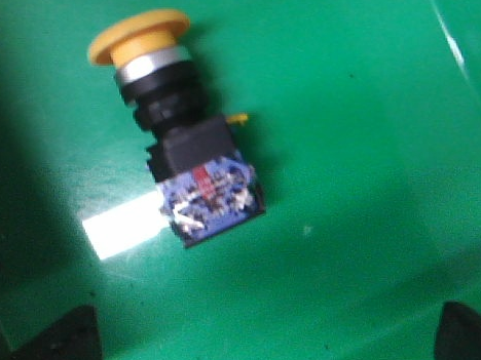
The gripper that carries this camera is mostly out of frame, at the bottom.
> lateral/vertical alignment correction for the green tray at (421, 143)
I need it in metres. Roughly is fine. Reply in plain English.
Getting the TCP in line with the green tray takes 0.06 m to the right and 0.02 m up.
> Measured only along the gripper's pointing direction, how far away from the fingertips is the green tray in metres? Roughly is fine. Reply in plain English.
For the fingertips to be even with the green tray, the arm must advance 0.12 m.
